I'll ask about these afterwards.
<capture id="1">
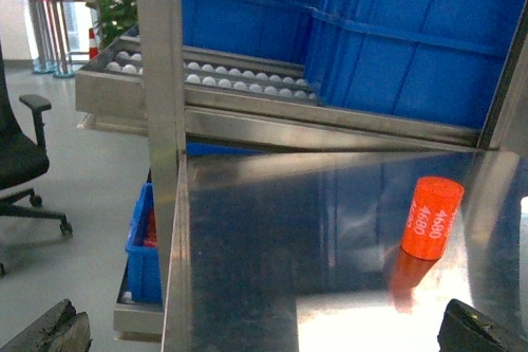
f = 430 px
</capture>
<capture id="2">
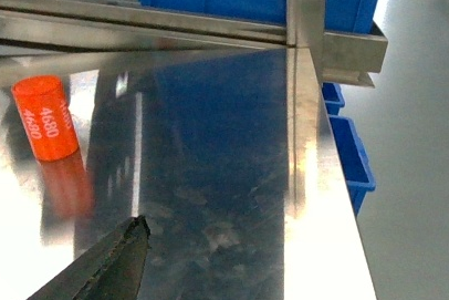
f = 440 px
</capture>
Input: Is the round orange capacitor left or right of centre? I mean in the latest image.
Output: left
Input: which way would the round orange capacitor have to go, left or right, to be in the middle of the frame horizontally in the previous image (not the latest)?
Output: left
